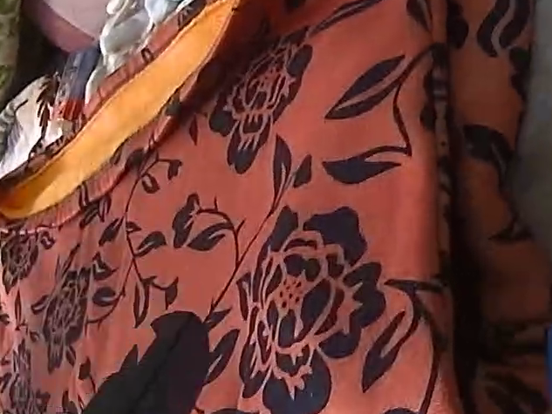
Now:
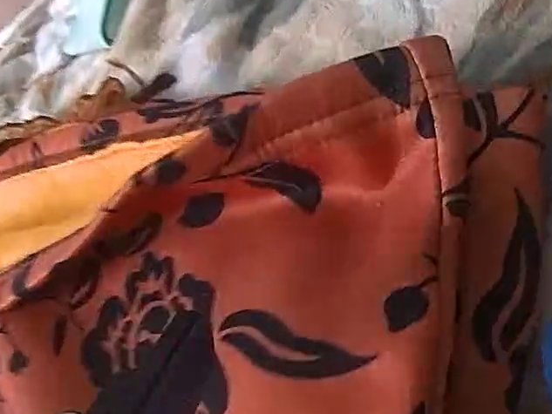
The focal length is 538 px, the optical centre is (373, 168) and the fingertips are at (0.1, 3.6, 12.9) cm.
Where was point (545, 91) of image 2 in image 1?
out of view
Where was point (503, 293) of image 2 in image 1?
[498, 13]
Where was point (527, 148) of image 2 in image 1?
out of view
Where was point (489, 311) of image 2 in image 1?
[488, 25]
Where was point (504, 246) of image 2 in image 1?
out of view
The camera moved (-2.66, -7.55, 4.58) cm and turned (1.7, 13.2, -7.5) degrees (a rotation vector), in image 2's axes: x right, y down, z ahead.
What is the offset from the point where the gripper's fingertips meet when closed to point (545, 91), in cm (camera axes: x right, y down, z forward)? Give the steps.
Same point in image 1: out of view, so can't triangulate
Estimated depth ≈ 17.2 cm
Right of the camera ≈ 5.8 cm
Down from the camera ≈ -2.6 cm
Offset = (right, down, depth) − fingertips = (5.8, -2.6, 17.2) − (0.1, 3.6, 12.9) = (5.7, -6.2, 4.3) cm
Is that point where the fingertips would close? no
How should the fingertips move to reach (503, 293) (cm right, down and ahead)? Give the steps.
Same point in image 1: (498, 13)
Lens distortion: small
Without the rotation = (498, 13) rotated by (-1.7, -13.2, 7.5) degrees = (389, 43)
Parallax in y = 43 − 293 = -250 px
Pixels from centre = 43 − 168 = -125 px
Depth = (focal length × move down − pixels from centre × move ahead) ÷ parallax = (538 × (-7.55) − (-125) × 4.58) ÷ (-250) = (-4061.9 − (-572.5)) ÷ (-250) = -3489.4 ÷ (-250) = 14.0 cm
Right of the camera ≈ 3.5 cm
Down from the camera ≈ 3.4 cm
Offset = (right, down, depth) − fingertips = (3.5, 3.4, 14.0) − (0.1, 3.6, 12.9) = (3.4, -0.2, 1.1) cm
Is that point where the fingertips would close? maybe
